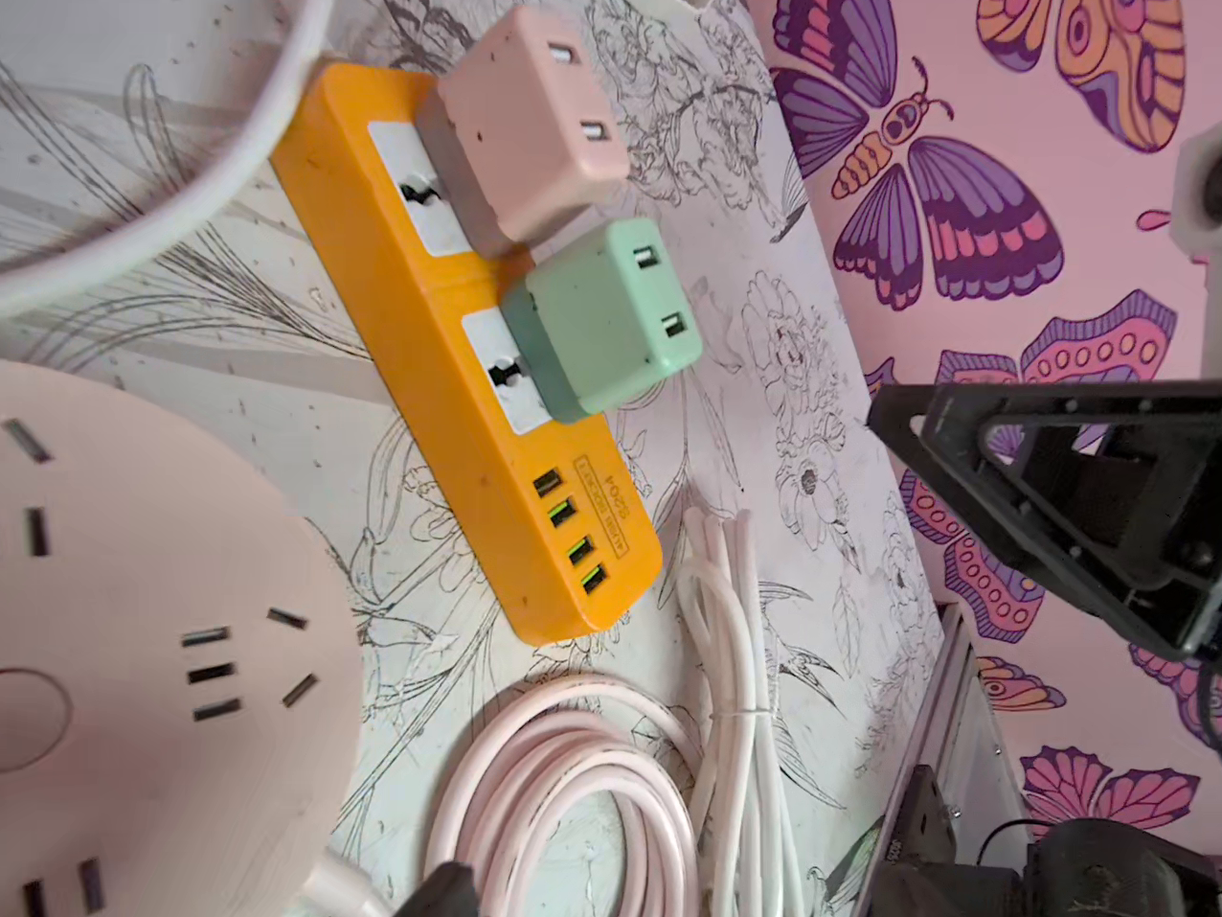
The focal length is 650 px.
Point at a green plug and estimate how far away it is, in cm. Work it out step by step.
Pixel: (599, 313)
Edge pixels: (522, 359), (678, 281)
Size in pixels = sqrt((678 - 522)^2 + (359 - 281)^2) = 174 px
Real size ≈ 5.0 cm
Distance from the camera = focal length * real size / size in pixels = 650 * 5.0 / 174 = 18.7 cm
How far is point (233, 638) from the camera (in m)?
0.121
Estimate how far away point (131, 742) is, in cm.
10.6
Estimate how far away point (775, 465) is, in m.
0.373
